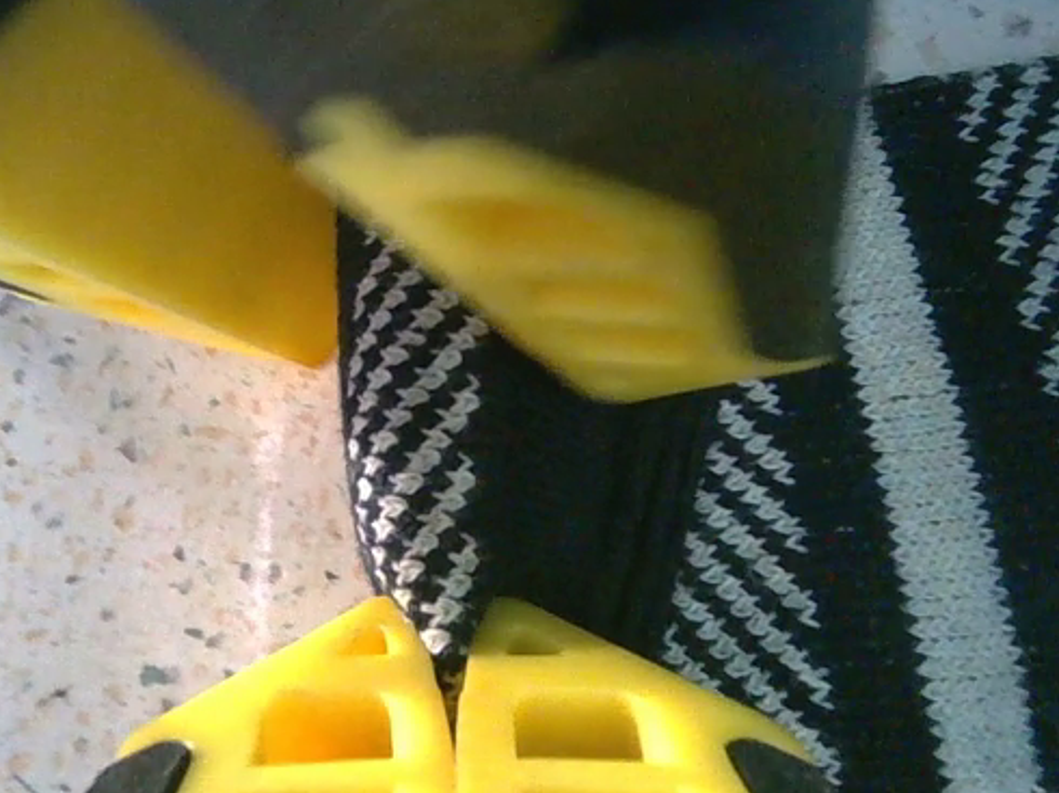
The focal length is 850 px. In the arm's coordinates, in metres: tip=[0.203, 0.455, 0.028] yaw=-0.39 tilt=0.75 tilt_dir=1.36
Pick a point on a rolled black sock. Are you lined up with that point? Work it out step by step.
Rolled black sock: pixel (960, 413)
Going straight down, the gripper lands at: (478, 637)
Gap right in the image ≈ 0.062 m
Gap up in the image ≈ 0.026 m
Image right, in the arm's axes = (cos(yaw), sin(yaw)) = (cos(-0.39), sin(-0.39)) = (0.925, -0.380)
Image up, in the arm's axes = (-sin(yaw), cos(yaw)) = (0.380, 0.925)
Move = gap right × image right + gap up × image up = 0.062 × (0.925, -0.380) + 0.026 × (0.380, 0.925) = (0.067, 0.000) m
Goal = tip + move = (0.203, 0.455) + (0.067, 0.000) = (0.270, 0.455) m
Distance to move = √(0.067² + 0.000²) = 0.067 m
Lined up (within 0.02 m)? 0.067 ≥ 0.02, so no
